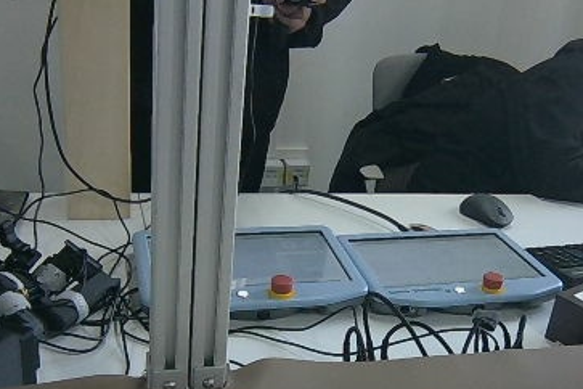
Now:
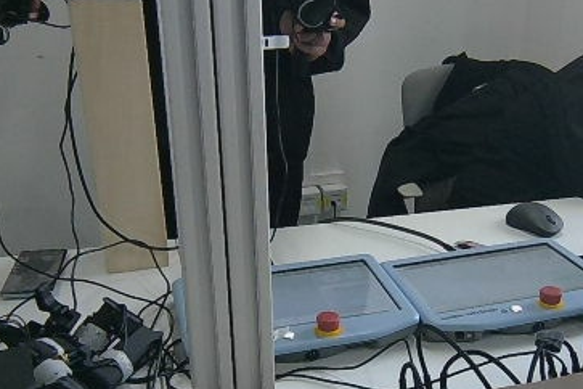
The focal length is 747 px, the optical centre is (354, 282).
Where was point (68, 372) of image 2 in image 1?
[27, 305]
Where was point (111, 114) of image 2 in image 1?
[87, 63]
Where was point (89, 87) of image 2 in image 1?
[67, 35]
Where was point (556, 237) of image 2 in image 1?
[505, 228]
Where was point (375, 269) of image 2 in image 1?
[330, 241]
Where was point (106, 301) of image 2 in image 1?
[68, 244]
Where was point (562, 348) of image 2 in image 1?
[497, 327]
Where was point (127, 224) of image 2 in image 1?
[93, 173]
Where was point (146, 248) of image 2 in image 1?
[110, 198]
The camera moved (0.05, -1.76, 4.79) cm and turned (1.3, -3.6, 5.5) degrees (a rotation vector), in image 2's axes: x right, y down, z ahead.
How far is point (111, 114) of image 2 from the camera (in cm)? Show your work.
Match in image 1: (87, 63)
Lens distortion: small
Without the rotation = (87, 63) rotated by (-1.3, 3.6, -5.5) degrees = (122, 109)
Shift in x = 122 - 111 = 11 px
Pixels from centre = 122 - 354 = -232 px
Depth = (focal length · move right - pixels from centre · move ahead) / shift = (747 · 0.05 - (-232) · 4.79) / 11 = (37.35 - (-1111.28)) / 11 = 1148.63 / 11 = 104.4 cm
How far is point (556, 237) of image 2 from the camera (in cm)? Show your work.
Match in image 1: (505, 228)
Lens distortion: small
Without the rotation = (505, 228) rotated by (-1.3, 3.6, -5.5) degrees = (549, 228)
Shift in y = 228 - 237 = -9 px, too small to triangulate
Estimated depth ≈ 128.4 cm
